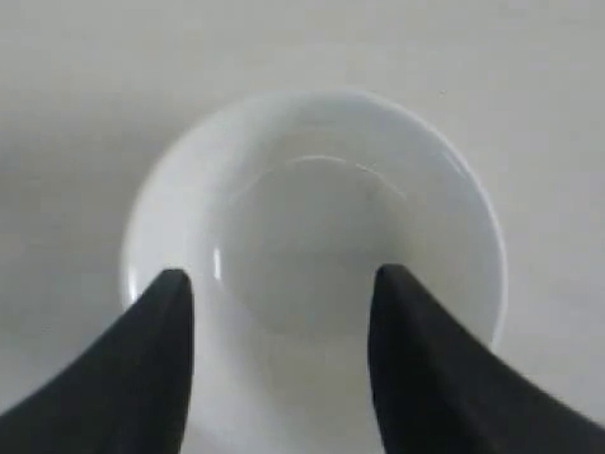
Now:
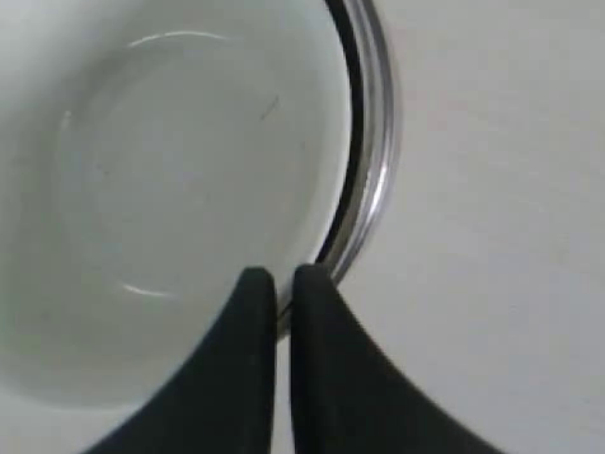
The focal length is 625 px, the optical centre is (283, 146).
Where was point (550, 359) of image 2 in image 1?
[71, 346]
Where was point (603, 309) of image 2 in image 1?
[87, 300]
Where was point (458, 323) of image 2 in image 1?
[14, 348]
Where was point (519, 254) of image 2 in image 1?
[32, 286]
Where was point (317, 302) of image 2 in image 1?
on the gripper
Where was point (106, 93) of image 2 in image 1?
out of view
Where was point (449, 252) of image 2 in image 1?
out of view
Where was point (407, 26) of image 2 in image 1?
out of view
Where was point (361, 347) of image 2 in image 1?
on the gripper
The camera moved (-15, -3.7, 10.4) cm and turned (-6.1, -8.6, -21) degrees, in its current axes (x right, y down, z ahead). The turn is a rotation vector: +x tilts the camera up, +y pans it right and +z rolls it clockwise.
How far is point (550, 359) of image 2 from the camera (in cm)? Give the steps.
Same point in image 1: (71, 346)
Lens distortion: small
With the camera's turn undone = (71, 346) rotated by (6.1, 8.6, 21) degrees = (131, 203)
Shift in x = 131 − 550 = -419 px
Pixels from centre = 131 − 283 = -152 px
Depth = (focal length × move right − pixels from centre × move ahead) ÷ shift = (625 × (-15) − (-152) × 10.4) ÷ (-419) = (-9375 − (-1580.8)) ÷ (-419) = -7794.2 ÷ (-419) = 18.6 cm
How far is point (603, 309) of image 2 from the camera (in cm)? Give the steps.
Same point in image 1: (87, 300)
Lens distortion: small
With the camera's turn undone = (87, 300) rotated by (6.1, 8.6, 21) degrees = (159, 169)
Shift in x = 159 − 603 = -444 px
Pixels from centre = 159 − 283 = -124 px
Depth = (focal length × move right − pixels from centre × move ahead) ÷ shift = (625 × (-15) − (-124) × 10.4) ÷ (-444) = (-9375 − (-1289.6)) ÷ (-444) = -8085.4 ÷ (-444) = 18.2 cm
